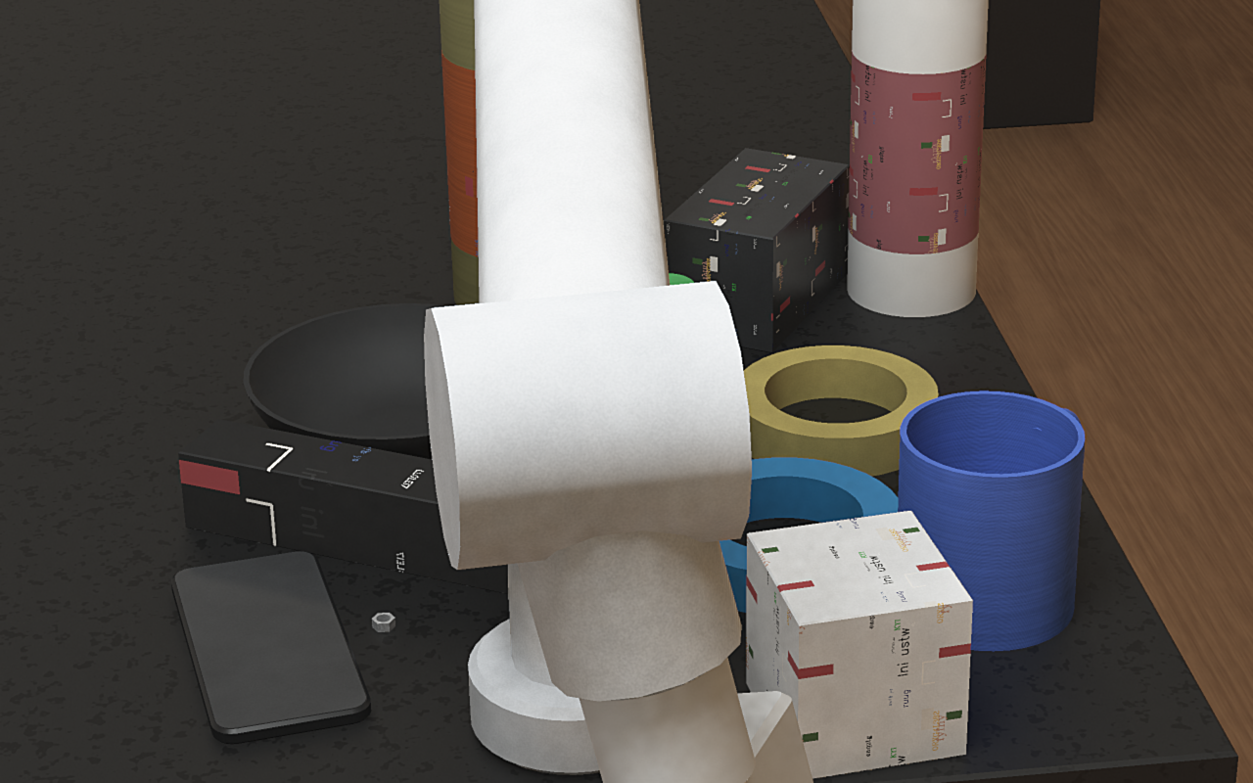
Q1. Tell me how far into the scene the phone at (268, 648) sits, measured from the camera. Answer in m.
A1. ~1.33m

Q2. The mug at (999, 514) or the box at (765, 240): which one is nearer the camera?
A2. The mug

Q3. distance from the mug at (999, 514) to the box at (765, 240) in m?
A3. ~0.33m

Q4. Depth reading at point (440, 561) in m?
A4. ~1.39m

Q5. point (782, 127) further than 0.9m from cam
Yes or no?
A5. Yes

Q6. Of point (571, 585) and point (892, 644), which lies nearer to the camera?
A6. Point (571, 585)

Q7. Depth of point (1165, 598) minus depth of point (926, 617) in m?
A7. ~1.82m

